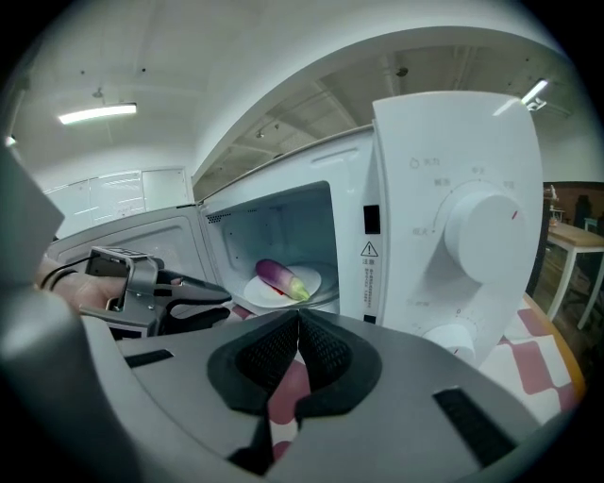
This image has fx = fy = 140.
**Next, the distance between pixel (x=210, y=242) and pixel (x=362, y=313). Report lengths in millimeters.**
Roughly 328 mm.

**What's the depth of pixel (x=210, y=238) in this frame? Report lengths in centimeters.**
The depth is 29.7 cm.

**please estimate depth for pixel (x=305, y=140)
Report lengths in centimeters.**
Around 423.3 cm.

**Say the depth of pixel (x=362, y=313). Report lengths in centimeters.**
It's 12.6 cm away.

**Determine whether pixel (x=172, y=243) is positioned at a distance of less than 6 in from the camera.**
no

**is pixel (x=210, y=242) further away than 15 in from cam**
no

